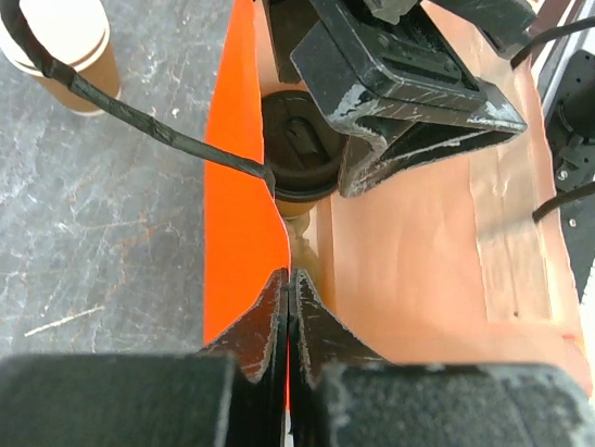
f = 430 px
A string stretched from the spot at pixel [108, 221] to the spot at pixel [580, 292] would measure 19.0 inches.
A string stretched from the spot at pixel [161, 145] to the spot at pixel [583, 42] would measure 21.3 inches.
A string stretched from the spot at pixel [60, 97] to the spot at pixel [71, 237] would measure 5.3 inches.
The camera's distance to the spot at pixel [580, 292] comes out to 17.3 inches.
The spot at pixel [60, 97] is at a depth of 15.6 inches.
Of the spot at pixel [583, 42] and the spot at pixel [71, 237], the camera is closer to the spot at pixel [71, 237].
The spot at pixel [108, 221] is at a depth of 16.2 inches.
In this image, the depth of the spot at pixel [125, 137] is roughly 17.2 inches.
